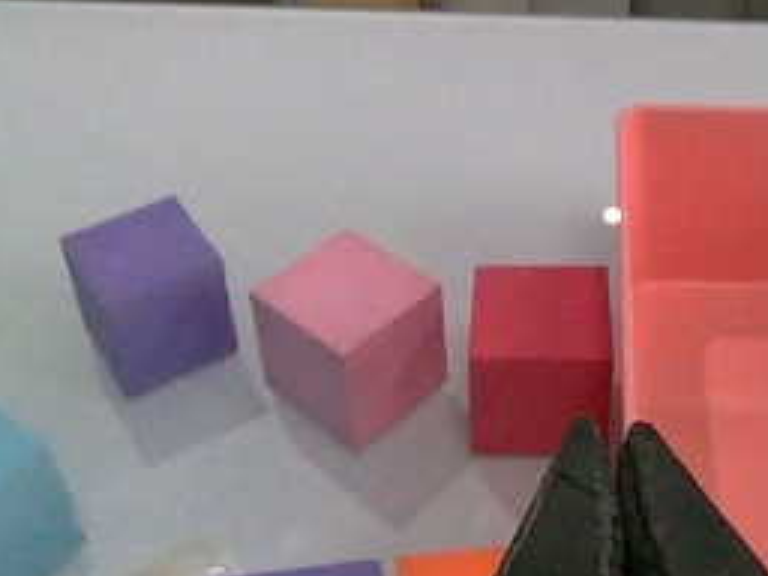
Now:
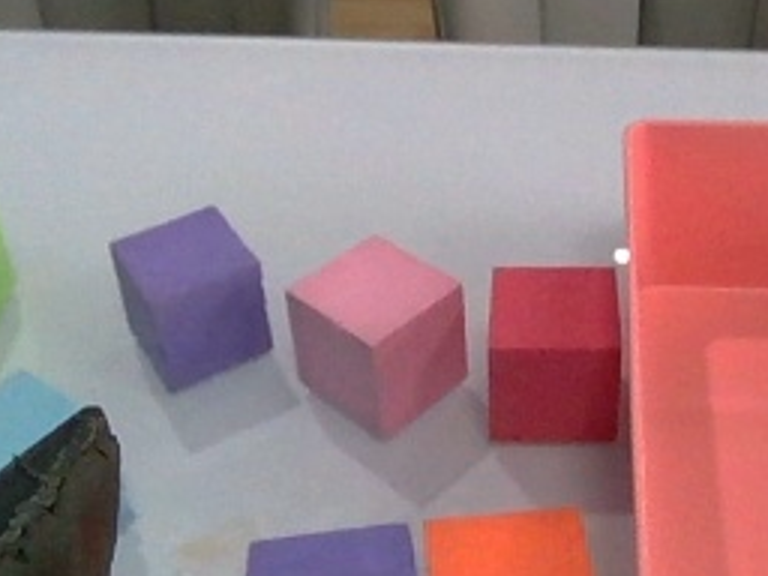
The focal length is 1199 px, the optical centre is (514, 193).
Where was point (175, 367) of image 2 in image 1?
[132, 372]
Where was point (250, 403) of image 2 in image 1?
[213, 410]
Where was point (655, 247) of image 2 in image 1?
[650, 240]
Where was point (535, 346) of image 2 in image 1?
[519, 355]
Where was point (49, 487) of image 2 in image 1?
on the gripper
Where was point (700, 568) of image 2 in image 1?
out of view
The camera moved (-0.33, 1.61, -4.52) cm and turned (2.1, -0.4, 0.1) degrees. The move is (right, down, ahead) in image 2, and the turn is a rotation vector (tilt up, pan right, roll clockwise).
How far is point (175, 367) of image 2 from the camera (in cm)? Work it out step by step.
In image 1: (132, 372)
Lens distortion: small
Without the rotation = (132, 372) rotated by (-2.1, 0.4, -0.1) degrees = (139, 417)
Parallax in y = 417 - 367 = 50 px
Pixels from centre = 417 - 193 = 224 px
Depth = (focal length · move down - pixels from centre · move ahead) / parallax = (1199 · 1.61 - 224 · (-4.52)) / 50 = (1930.39 - (-1012.48)) / 50 = 2942.87 / 50 = 58.9 cm
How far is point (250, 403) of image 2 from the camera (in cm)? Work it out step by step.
In image 1: (213, 410)
Lens distortion: small
Without the rotation = (213, 410) rotated by (-2.1, 0.4, -0.1) degrees = (220, 456)
Parallax in y = 456 - 403 = 53 px
Pixels from centre = 456 - 193 = 263 px
Depth = (focal length · move down - pixels from centre · move ahead) / parallax = (1199 · 1.61 - 263 · (-4.52)) / 53 = (1930.39 - (-1188.76)) / 53 = 3119.15 / 53 = 58.9 cm
